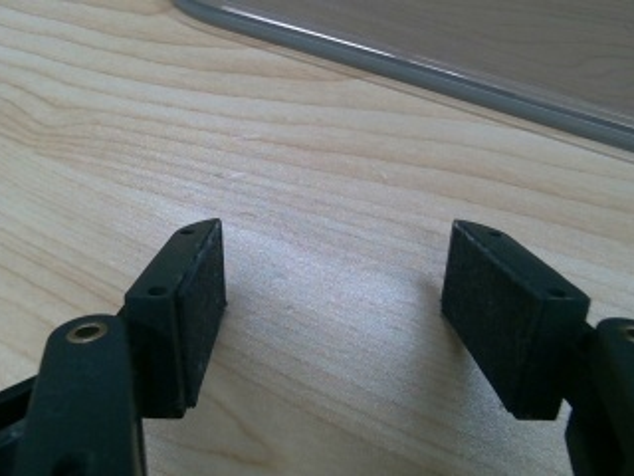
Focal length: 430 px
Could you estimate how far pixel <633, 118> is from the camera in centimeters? 13.9
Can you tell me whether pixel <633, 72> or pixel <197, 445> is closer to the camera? pixel <197, 445>
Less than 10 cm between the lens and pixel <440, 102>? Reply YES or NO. NO
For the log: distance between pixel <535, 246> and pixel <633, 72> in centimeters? 8.4
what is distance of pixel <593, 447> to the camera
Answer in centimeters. 6.2
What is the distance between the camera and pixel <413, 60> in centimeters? 14.9
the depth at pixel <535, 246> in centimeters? 11.6
